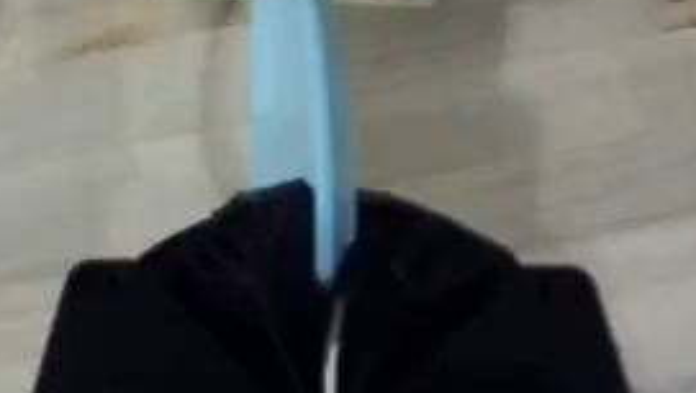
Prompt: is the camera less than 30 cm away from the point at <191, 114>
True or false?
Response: false

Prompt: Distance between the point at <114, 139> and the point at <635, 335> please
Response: around 27.2 cm

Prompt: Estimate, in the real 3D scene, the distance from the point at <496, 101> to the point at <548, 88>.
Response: around 2.6 cm

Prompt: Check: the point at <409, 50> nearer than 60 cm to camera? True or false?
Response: true

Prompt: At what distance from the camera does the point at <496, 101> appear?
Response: around 45.4 cm

